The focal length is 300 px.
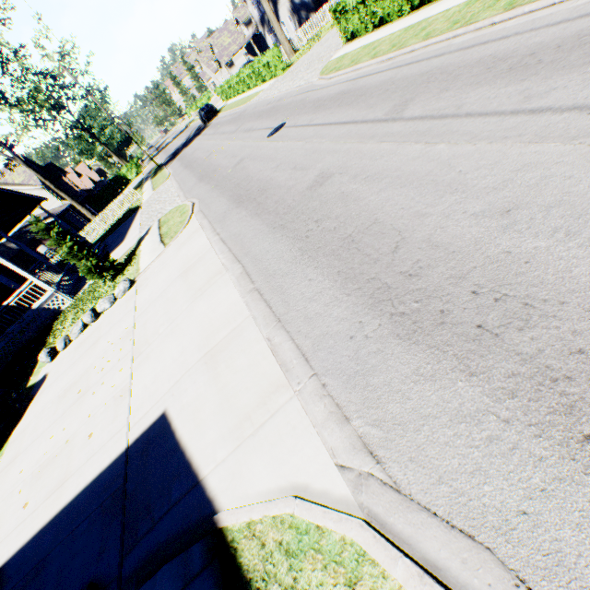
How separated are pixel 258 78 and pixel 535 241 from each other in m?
32.8

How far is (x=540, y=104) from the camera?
15.2ft

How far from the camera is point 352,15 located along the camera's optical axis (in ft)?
49.2

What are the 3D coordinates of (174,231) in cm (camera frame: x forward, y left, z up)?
(1247, 508, 267)

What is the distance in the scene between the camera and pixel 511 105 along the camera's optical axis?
16.5ft

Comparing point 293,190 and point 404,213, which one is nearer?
point 404,213

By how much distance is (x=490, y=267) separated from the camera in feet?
11.1

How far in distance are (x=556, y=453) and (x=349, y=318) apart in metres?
2.42

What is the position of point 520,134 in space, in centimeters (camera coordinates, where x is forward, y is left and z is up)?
(448, -342, 244)

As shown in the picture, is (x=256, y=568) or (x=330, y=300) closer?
(x=256, y=568)

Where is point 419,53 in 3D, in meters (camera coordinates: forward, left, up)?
(9.17, -3.88, 7.50)

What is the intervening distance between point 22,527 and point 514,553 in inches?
315

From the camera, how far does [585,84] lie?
14.3 ft

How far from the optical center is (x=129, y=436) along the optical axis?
5.43m

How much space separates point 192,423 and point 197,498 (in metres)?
1.11

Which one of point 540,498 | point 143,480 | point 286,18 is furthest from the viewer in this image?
point 286,18

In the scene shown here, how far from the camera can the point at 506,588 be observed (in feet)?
6.39

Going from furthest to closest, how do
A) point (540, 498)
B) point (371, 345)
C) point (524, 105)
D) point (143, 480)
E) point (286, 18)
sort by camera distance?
point (286, 18) → point (524, 105) → point (143, 480) → point (371, 345) → point (540, 498)

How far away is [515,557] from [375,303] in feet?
8.71

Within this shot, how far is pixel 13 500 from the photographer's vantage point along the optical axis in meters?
6.44

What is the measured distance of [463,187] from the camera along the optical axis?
14.6 ft

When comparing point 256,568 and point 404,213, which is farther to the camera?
point 404,213

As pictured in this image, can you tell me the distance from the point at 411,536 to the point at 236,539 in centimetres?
179
